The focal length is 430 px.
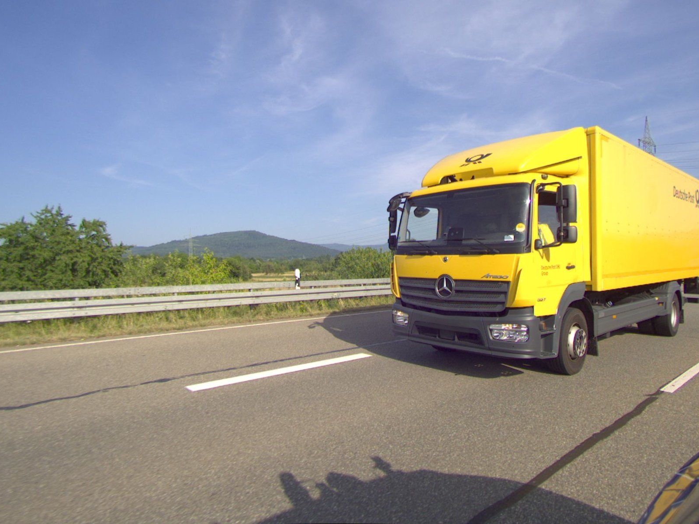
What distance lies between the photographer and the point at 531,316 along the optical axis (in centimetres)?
528

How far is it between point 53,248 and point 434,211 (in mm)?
42345

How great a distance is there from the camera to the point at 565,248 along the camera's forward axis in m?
5.67

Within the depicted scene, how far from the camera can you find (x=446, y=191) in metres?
6.45

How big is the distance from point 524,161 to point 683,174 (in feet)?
19.0

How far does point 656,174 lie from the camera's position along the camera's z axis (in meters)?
7.94

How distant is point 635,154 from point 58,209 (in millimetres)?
44135

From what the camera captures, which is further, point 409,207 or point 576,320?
point 409,207

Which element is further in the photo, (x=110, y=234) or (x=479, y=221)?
(x=110, y=234)

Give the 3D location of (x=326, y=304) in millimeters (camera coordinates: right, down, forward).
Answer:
(-664, 1200, 12688)

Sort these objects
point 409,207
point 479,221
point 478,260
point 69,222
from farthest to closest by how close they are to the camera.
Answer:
point 69,222, point 479,221, point 409,207, point 478,260

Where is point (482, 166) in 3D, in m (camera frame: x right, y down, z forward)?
(1.92, -1.32, 6.26)

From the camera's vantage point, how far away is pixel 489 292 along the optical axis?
5673mm

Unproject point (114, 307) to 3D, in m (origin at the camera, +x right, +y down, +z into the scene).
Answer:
(-4.89, 0.90, 8.93)

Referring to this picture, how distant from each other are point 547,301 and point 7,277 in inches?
1649

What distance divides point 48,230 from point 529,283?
134ft

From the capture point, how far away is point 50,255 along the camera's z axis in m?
39.0

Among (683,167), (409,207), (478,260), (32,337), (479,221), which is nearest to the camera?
(478,260)

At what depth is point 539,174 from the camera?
553 cm

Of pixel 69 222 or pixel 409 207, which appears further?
pixel 69 222

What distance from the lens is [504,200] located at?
7.11 meters

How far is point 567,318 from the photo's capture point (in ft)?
18.5

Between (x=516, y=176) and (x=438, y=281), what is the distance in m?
1.71
